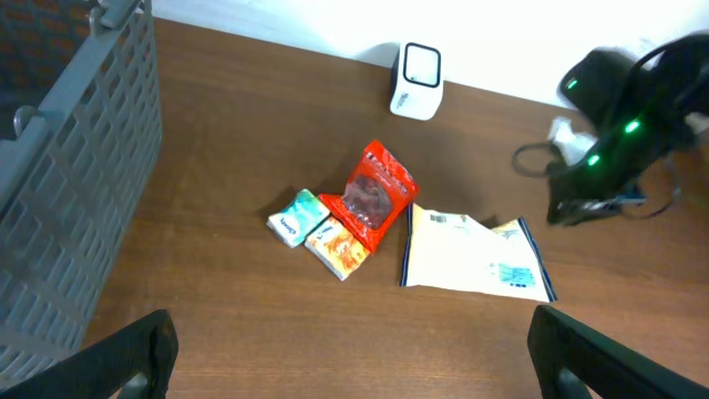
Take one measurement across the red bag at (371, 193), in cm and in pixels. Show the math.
Real span: about 9.5 cm
Edge pixels: (351, 174), (396, 218)
Span in the image = sqrt((396 - 351)^2 + (218 - 174)^2) = 63 px
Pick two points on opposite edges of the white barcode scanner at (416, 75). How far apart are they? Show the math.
Real span: about 13.3 cm
Edge pixels: (415, 117), (418, 44)
Span in the image = sqrt((418 - 415)^2 + (117 - 44)^2) = 73 px
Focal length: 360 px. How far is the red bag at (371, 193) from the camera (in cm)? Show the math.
Depth = focal length * real span / span in the image = 360 * 9.5 / 63 = 54.3 cm
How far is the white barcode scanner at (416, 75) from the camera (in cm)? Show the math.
Depth = focal length * real span / span in the image = 360 * 13.3 / 73 = 65.6 cm
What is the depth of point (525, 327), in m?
0.530
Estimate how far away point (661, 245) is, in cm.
70.0
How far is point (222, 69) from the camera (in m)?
0.630
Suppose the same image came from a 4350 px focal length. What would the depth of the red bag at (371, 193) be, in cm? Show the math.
Depth = focal length * real span / span in the image = 4350 * 9.5 / 63 = 656.0 cm
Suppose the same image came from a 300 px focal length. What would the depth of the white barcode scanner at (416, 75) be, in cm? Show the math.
Depth = focal length * real span / span in the image = 300 * 13.3 / 73 = 54.7 cm
